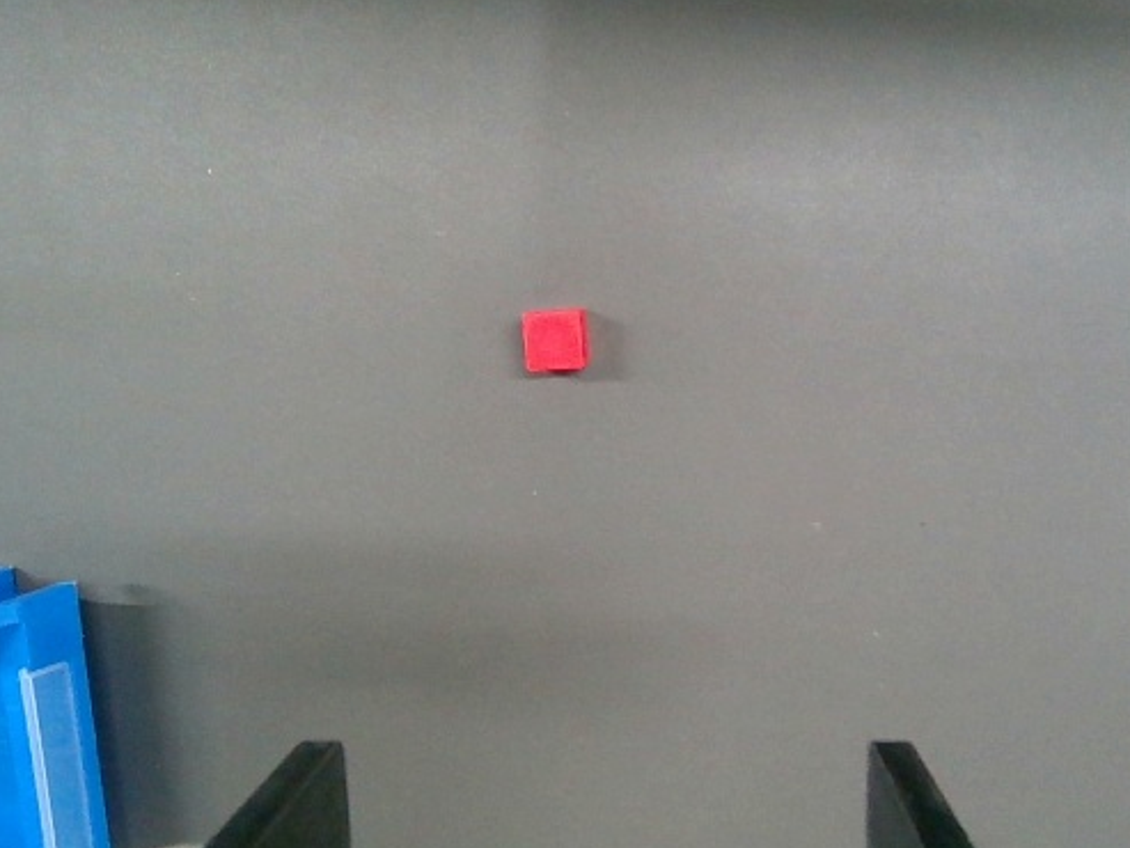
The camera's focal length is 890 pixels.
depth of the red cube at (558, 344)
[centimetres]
56.7
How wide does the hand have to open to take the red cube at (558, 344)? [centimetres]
4.2
